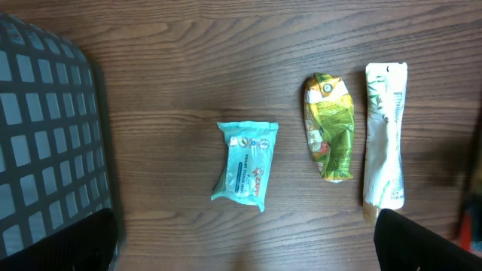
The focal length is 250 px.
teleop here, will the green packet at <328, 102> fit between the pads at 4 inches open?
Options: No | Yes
Yes
